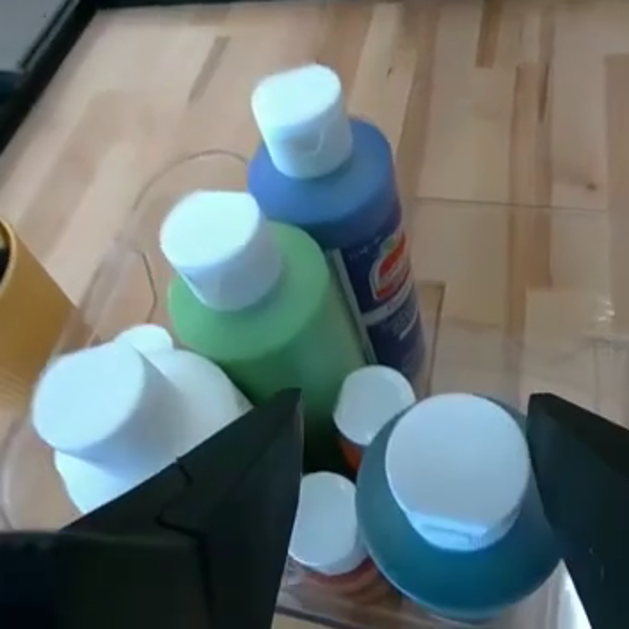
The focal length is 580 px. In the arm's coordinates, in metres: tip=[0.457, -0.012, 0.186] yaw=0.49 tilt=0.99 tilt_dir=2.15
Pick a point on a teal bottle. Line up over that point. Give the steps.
Teal bottle: at (457, 478)
Spot straight below the gripper: (417, 420)
Gap right in the picture ≈ 0.007 m
Gap up in the picture ≈ -0.012 m
Picture right, in the arm's axes = (cos(yaw), sin(yaw)) = (cos(0.49), sin(0.49)) = (0.882, 0.471)
Picture up, in the arm's axes = (-sin(yaw), cos(yaw)) = (-0.471, 0.882)
Move = gap right × picture right + gap up × picture up = 0.007 × (0.882, 0.471) + (-0.012) × (-0.471, 0.882) = (0.012, -0.007) m
New position = tip + move = (0.457, -0.012) + (0.012, -0.007) = (0.469, -0.019) m
Length of the move = √(0.012² + (-0.007)²) = 0.014 m
Lined up before moving (within 0.02 m)? 0.014 < 0.02, so yes
